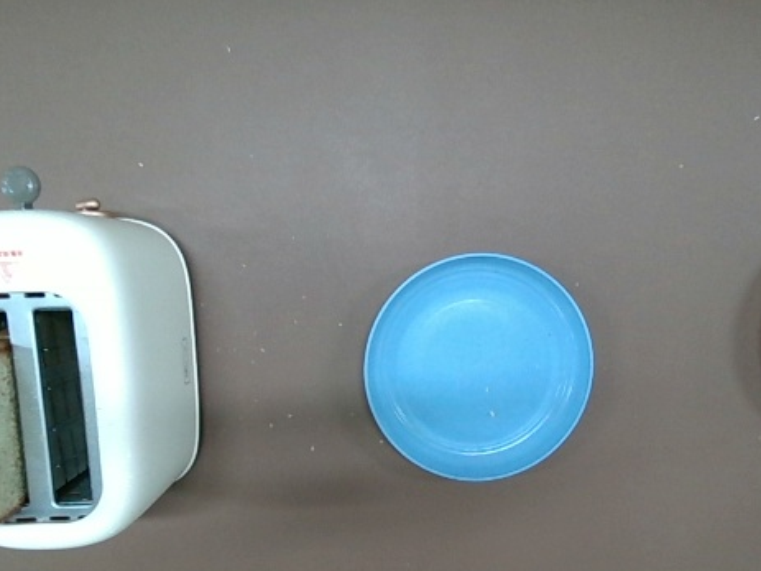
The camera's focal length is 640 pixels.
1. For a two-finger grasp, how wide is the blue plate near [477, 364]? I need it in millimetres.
197 millimetres
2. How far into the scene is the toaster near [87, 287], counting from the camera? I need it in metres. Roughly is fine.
0.40 metres
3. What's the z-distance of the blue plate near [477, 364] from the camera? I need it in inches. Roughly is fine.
22 inches
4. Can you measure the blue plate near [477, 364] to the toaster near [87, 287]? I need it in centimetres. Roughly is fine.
32 centimetres
